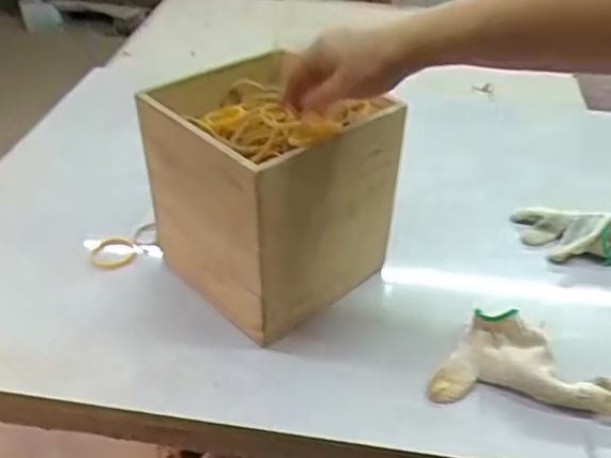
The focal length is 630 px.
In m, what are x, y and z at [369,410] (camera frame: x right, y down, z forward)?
(0.065, 0.184, 0.639)

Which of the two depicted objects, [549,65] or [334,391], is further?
[334,391]

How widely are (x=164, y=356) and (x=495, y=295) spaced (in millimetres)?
484

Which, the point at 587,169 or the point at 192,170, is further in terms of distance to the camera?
the point at 587,169

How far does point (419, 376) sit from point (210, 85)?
40.7cm

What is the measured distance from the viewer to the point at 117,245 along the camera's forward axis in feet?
2.660

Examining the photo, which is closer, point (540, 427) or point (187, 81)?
point (540, 427)

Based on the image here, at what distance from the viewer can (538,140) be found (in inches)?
40.12

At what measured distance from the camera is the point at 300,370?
674 mm

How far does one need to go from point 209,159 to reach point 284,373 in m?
0.240

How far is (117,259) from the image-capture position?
793 mm

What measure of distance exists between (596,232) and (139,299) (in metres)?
0.603

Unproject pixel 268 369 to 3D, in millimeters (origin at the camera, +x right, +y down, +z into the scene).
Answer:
(-40, 151, 674)

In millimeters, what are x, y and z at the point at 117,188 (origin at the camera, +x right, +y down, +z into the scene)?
(-333, -71, 1112)

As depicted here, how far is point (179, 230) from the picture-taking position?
73.0cm

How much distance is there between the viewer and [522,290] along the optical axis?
2.904 feet

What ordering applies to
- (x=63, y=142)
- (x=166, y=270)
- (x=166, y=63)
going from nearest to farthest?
(x=166, y=270)
(x=63, y=142)
(x=166, y=63)

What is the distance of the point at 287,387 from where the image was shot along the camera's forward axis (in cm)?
65.8

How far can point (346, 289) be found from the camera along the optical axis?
2.491 feet

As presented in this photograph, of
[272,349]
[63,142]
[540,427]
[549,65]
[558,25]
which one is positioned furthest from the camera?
[63,142]

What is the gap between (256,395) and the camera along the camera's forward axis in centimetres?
64.6

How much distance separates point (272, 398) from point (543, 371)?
28.0 cm

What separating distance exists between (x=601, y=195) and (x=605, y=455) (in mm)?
698
